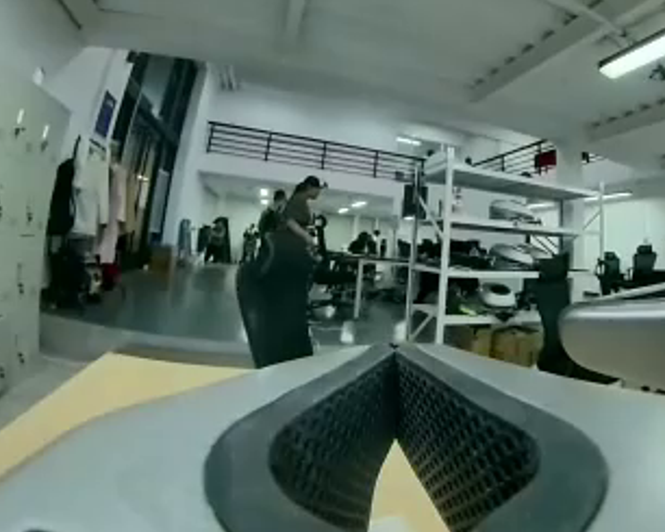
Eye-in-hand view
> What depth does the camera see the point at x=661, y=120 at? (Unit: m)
roughly 2.184 meters
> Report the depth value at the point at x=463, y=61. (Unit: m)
roughly 2.307 meters
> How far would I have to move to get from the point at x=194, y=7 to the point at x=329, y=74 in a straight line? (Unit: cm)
roughly 125.3 centimeters
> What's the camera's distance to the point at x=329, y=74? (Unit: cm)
roughly 251.0 centimeters
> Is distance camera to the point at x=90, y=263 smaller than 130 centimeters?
no
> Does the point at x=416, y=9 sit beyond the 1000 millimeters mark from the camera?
yes
